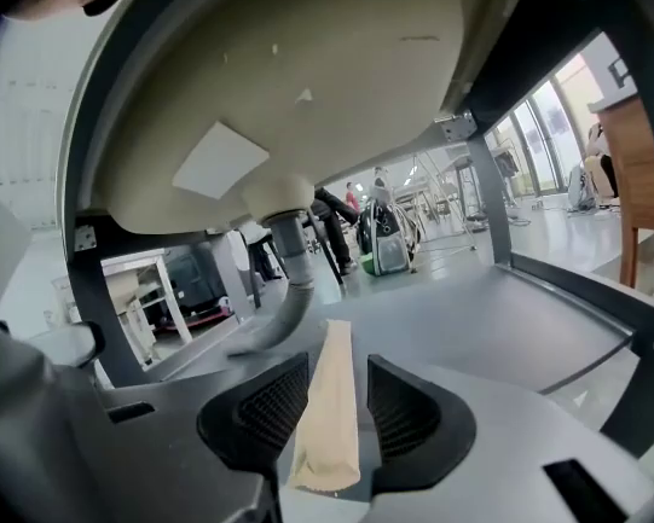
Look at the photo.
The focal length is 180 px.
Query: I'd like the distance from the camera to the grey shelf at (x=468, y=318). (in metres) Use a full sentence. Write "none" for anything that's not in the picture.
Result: Relative to the camera, the grey shelf at (x=468, y=318) sits at a depth of 0.191 m.
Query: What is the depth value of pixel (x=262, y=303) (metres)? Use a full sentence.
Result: Pixel (x=262, y=303) appears at a camera distance of 1.236 m.
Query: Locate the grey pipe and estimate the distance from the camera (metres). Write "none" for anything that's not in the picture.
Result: (x=295, y=280), 0.207 m
